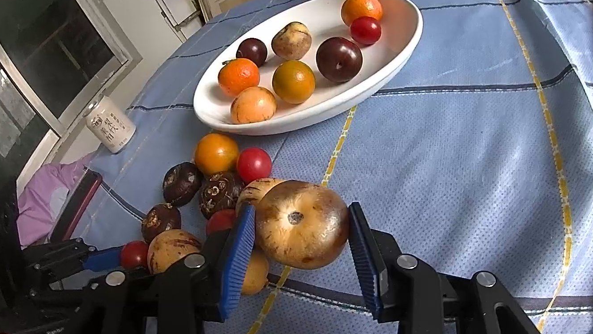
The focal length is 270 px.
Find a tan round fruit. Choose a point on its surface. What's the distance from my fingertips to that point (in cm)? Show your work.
Where the fingertips would meet: at (304, 216), depth: about 12.9 cm
Tan round fruit: at (302, 224), depth: about 11.5 cm
Ahead = object depth - fingertip depth = 11.5 - 12.9 = -1.4 cm
Right of the fingertips: about -0.1 cm
Down from the fingertips: about 0.0 cm
Distance = sqrt(ahead^2 + right^2 + down^2) = sqrt((-1.4)^2 + (-0.1)^2 + 0.0^2) = 1.4 cm
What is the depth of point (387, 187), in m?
0.165
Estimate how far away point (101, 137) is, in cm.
36.5
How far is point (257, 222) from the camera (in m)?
0.121
